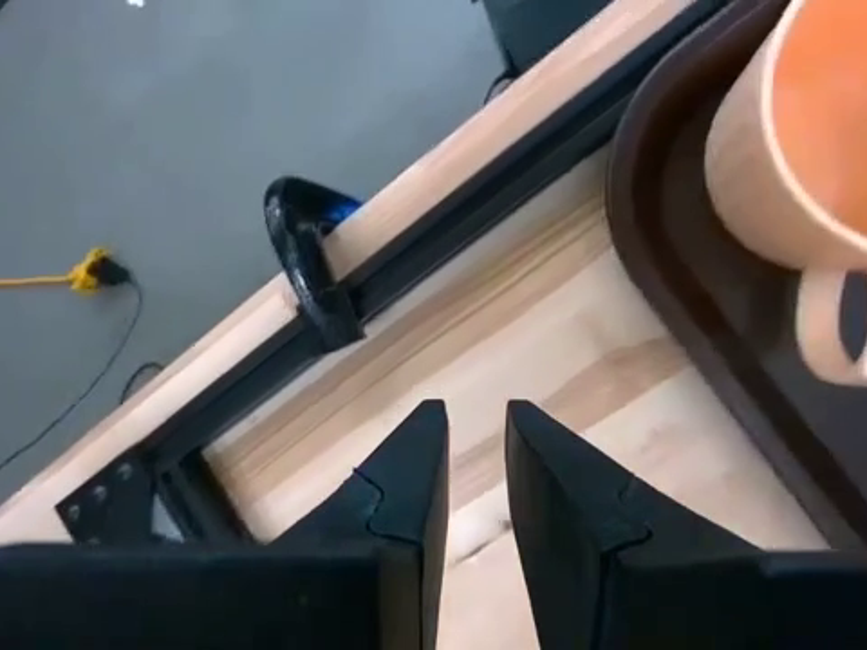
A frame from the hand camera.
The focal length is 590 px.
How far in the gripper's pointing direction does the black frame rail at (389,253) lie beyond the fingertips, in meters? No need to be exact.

0.15

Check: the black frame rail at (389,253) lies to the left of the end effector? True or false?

true

